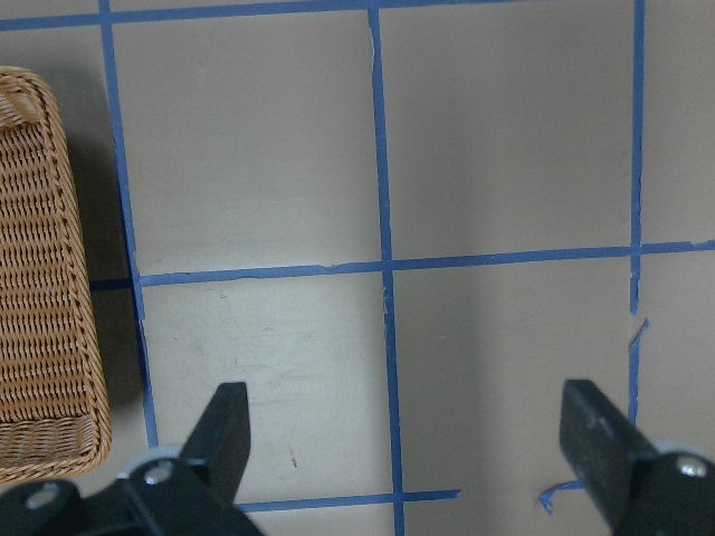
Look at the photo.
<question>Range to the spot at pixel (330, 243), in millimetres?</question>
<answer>493</answer>
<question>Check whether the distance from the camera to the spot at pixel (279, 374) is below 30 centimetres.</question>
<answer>no</answer>
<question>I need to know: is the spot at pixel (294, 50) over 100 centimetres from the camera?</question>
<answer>no</answer>
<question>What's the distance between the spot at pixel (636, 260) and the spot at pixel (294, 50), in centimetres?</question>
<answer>37.7</answer>
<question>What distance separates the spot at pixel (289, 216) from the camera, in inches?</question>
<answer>19.3</answer>
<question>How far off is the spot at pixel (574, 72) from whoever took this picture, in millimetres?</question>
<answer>479</answer>
